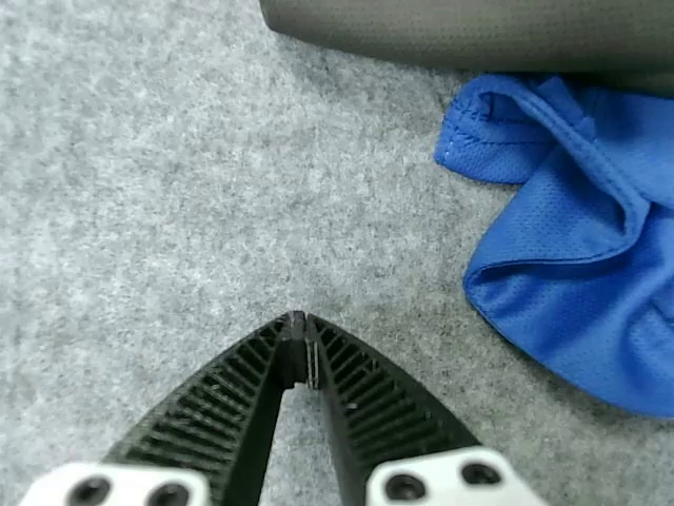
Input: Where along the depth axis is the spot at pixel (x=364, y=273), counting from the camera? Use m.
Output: 0.135 m
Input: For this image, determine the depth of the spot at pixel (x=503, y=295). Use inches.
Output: 5.2 in
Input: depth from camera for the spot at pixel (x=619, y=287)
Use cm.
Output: 12.3 cm
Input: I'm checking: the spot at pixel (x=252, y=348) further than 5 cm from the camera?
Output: Yes
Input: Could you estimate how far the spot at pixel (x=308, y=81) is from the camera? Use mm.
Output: 140 mm
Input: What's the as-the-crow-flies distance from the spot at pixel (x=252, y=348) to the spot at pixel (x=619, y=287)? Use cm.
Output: 9.4 cm
